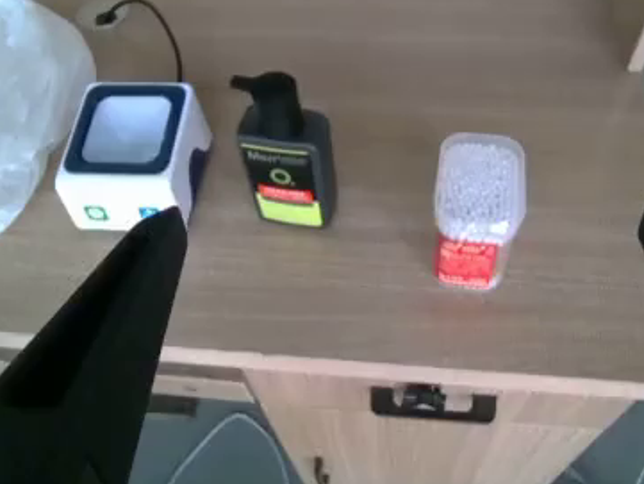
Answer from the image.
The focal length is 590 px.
The nearer to the camera, of the spot at pixel (x=16, y=288) and the red label @ (x=468, y=263), is the red label @ (x=468, y=263).
A straight line from the red label @ (x=468, y=263) to the white barcode scanner @ (x=127, y=158) would be 27.2 cm long.
The distance from the camera to the white barcode scanner @ (x=127, y=158) is 46.6 cm.
